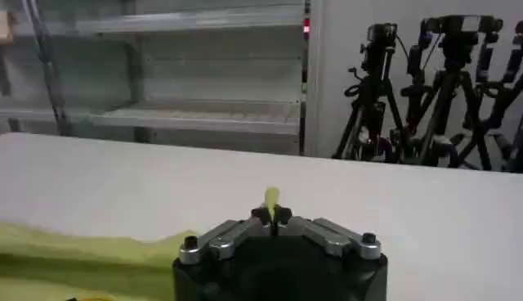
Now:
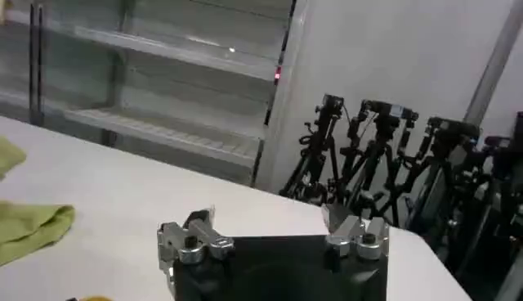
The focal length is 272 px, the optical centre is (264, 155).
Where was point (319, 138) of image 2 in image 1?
[371, 83]
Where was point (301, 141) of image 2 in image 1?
[348, 93]
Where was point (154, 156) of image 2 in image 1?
[192, 145]
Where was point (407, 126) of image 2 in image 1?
[487, 41]
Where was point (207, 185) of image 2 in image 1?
[249, 165]
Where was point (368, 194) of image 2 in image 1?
[444, 138]
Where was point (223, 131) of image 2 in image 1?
[257, 102]
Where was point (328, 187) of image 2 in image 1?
[392, 140]
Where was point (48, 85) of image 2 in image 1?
[68, 93]
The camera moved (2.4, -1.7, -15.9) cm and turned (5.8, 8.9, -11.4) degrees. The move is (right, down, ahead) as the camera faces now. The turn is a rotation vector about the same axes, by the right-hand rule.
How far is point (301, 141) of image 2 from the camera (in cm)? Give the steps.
Same point in image 1: (348, 93)
Lens distortion: small
With the camera's turn undone = (348, 93) rotated by (-5.8, -8.9, 11.4) degrees = (310, 136)
Shift in x = 310 - 301 = 9 px, too small to triangulate
Estimated depth ≈ 138.6 cm
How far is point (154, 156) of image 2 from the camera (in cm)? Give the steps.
Same point in image 1: (192, 145)
Lens distortion: small
With the camera's turn undone = (192, 145) rotated by (-5.8, -8.9, 11.4) degrees = (146, 153)
Shift in x = 146 - 154 = -8 px, too small to triangulate
Estimated depth ≈ 156.6 cm
